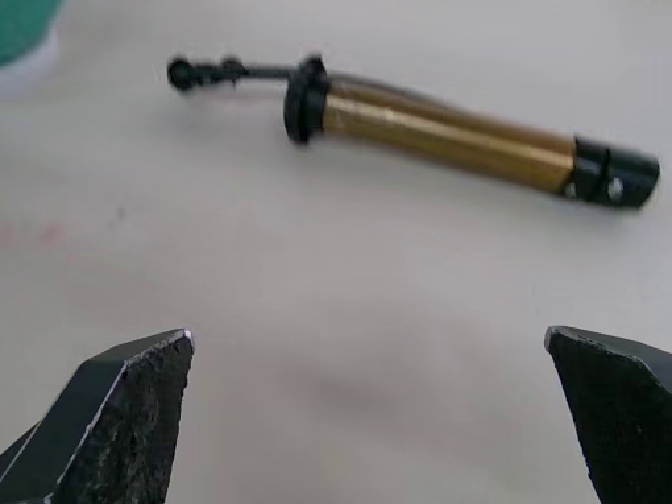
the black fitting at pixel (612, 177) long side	0.041 m
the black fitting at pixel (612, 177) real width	0.027 m
